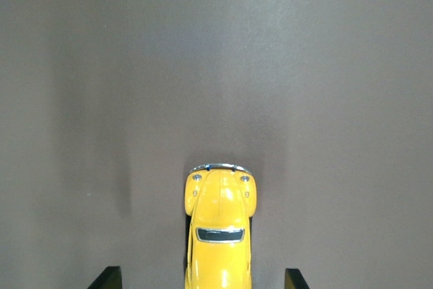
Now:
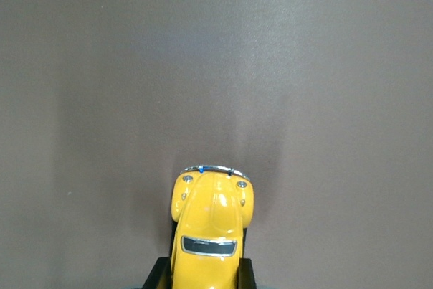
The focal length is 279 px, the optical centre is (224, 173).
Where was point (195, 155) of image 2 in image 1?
[198, 154]
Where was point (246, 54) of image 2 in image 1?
[238, 59]
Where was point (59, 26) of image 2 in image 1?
[69, 48]
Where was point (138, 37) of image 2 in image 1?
[139, 52]
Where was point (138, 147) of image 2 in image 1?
[147, 150]
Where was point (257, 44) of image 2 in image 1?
[247, 49]
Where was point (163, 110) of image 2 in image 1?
[167, 115]
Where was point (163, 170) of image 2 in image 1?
[170, 169]
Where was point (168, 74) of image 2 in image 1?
[169, 84]
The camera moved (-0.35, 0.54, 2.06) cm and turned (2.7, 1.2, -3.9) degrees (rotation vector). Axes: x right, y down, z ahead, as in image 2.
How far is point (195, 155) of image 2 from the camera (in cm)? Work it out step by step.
Same point in image 1: (198, 154)
Lens distortion: small
With the camera's turn undone = (198, 154) rotated by (-2.7, -1.2, 3.9) degrees = (193, 165)
Parallax in y = 165 - 155 = 10 px
Pixels from centre = 165 - 173 = -8 px
Depth = (focal length · move down - pixels from centre · move ahead) / parallax = (279 · 0.54 - (-8) · 2.06) / 10 = (150.66 - (-16.48)) / 10 = 167.14 / 10 = 16.7 cm
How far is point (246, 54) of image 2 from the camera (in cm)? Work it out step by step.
Same point in image 1: (238, 59)
Lens distortion: small
With the camera's turn undone = (238, 59) rotated by (-2.7, -1.2, 3.9) degrees = (239, 75)
Parallax in y = 75 - 54 = 21 px
Pixels from centre = 75 - 173 = -98 px
Depth = (focal length · move down - pixels from centre · move ahead) / parallax = (279 · 0.54 - (-98) · 2.06) / 21 = (150.66 - (-201.88)) / 21 = 352.54 / 21 = 16.8 cm
